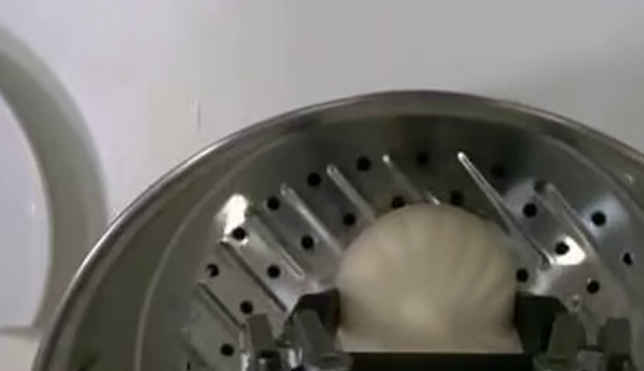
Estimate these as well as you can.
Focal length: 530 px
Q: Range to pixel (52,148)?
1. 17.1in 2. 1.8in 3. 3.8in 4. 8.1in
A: 1
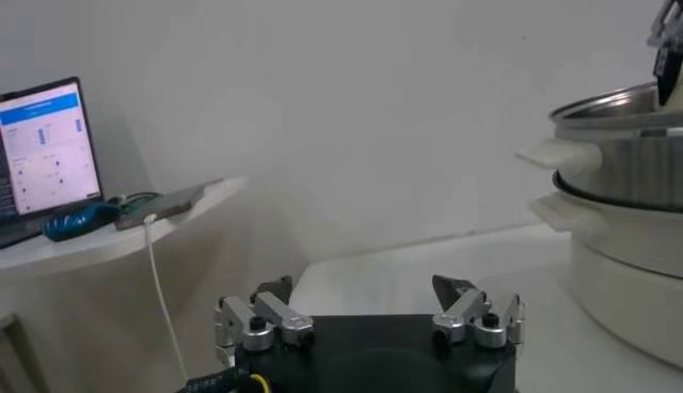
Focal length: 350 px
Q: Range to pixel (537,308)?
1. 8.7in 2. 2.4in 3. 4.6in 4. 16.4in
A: 4
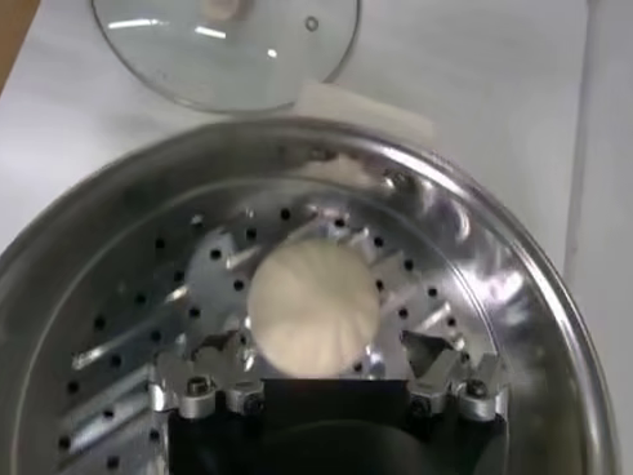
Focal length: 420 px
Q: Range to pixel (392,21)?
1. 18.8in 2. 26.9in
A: 1
